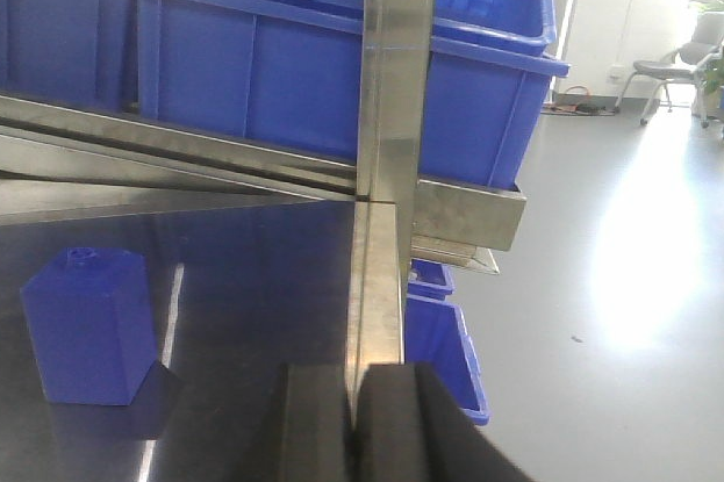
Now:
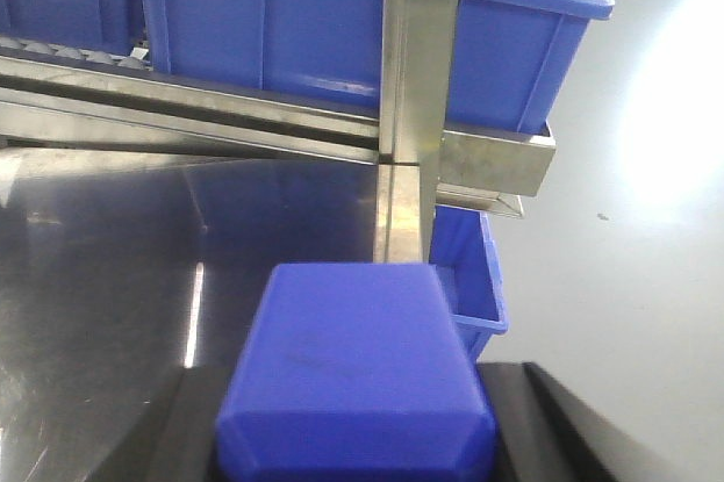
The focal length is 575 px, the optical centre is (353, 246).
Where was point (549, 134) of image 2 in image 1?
[518, 190]
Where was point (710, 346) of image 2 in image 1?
[699, 469]
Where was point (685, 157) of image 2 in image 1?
[652, 289]
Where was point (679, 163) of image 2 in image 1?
[647, 294]
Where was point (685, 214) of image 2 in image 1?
[658, 340]
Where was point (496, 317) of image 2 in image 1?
[477, 407]
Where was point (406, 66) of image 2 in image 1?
[383, 114]
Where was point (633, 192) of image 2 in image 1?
[606, 318]
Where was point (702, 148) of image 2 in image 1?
[668, 281]
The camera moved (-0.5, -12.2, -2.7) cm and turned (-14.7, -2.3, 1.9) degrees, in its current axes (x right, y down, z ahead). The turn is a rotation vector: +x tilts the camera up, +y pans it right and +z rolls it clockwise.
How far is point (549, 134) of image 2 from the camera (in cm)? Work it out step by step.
In image 1: (518, 190)
Lens distortion: small
Corrected for the turn = (518, 190) rotated by (14.7, 2.3, -1.9) degrees = (550, 25)
Shift in y = 25 - 134 = -109 px
Pixels from centre = 25 - 246 = -221 px
Depth = (focal length * move down - pixels from centre * move ahead) / shift = (575 * (-12.2) - (-221) * (-2.7)) / (-109) = (-7015 - 596.7) / (-109) = -7611.7 / (-109) = 69.8 cm
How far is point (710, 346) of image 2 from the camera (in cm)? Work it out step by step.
In image 1: (699, 469)
Lens distortion: small
Corrected for the turn = (699, 469) rotated by (14.7, 2.3, -1.9) degrees = (714, 304)
Shift in y = 304 - 346 = -42 px
Pixels from centre = 304 - 246 = 58 px
Depth = (focal length * move down - pixels from centre * move ahead) / shift = (575 * (-12.2) - 58 * (-2.7)) / (-42) = (-7015 - (-156.6)) / (-42) = -6858.4 / (-42) = 163.3 cm
